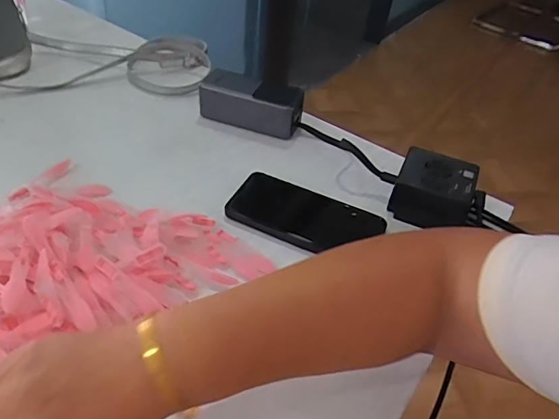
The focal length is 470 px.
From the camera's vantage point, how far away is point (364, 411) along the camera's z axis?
1.185 ft

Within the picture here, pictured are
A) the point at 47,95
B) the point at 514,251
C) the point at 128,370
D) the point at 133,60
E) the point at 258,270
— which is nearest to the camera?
the point at 128,370

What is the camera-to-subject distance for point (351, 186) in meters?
0.55

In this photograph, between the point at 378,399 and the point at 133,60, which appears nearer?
the point at 378,399

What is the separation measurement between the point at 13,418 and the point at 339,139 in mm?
476

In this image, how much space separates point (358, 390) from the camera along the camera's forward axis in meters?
0.37

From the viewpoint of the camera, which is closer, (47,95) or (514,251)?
(514,251)

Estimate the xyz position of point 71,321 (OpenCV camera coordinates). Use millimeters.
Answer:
(-160, 86, 362)

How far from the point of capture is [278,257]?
45.5cm

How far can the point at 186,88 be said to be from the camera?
665 millimetres

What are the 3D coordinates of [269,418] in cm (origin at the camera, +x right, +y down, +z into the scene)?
(-0.7, 15.2, 34.8)

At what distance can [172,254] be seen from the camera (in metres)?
0.44

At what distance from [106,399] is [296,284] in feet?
0.41

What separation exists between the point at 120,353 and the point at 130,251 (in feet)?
0.58

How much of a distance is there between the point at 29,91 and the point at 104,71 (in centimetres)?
11.2

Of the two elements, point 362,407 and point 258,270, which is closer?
point 362,407

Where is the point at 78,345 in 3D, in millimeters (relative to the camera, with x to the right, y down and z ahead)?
(-110, 74, 258)

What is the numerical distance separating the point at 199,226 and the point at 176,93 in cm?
27.9

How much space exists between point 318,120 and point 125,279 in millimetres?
347

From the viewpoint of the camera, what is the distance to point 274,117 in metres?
0.59

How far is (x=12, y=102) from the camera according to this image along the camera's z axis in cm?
60.3

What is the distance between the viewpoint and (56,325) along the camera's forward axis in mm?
359

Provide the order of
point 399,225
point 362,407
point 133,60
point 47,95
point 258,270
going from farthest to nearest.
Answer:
point 133,60 > point 47,95 > point 399,225 > point 258,270 > point 362,407
